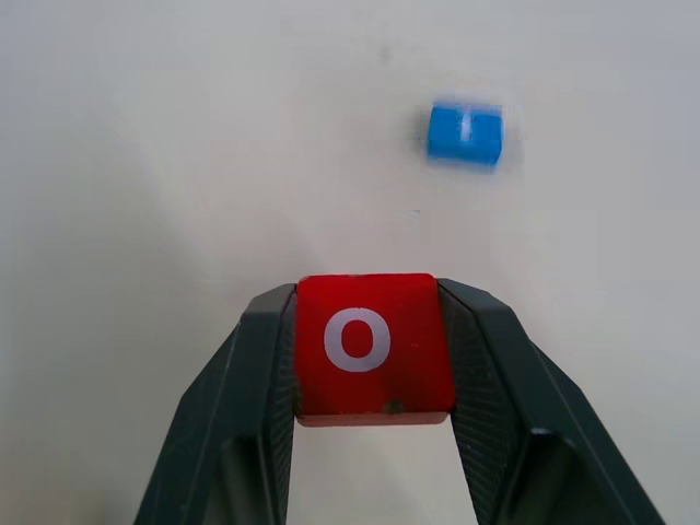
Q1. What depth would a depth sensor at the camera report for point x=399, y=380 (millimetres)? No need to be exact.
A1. 88

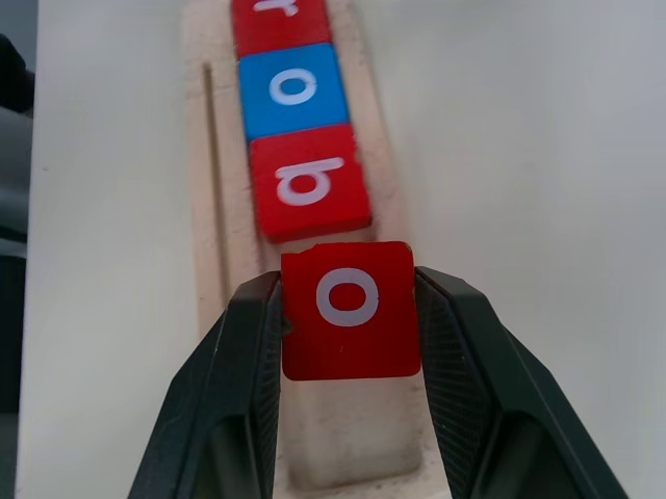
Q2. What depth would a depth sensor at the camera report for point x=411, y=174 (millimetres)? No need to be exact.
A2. 127

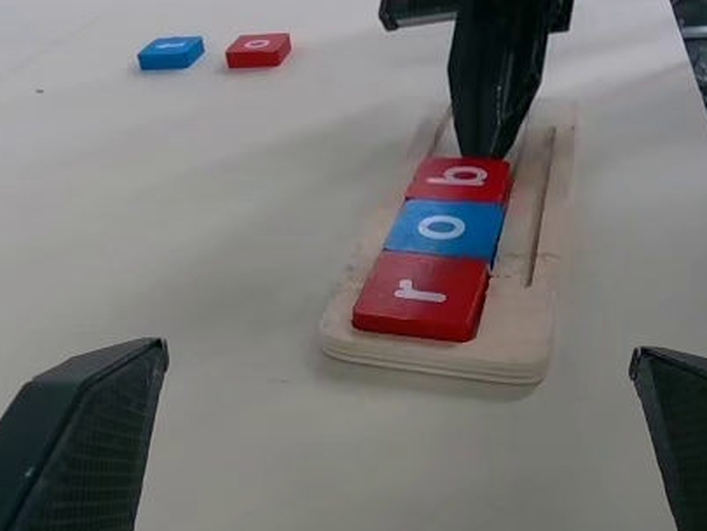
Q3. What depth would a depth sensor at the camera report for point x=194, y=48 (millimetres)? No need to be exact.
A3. 405

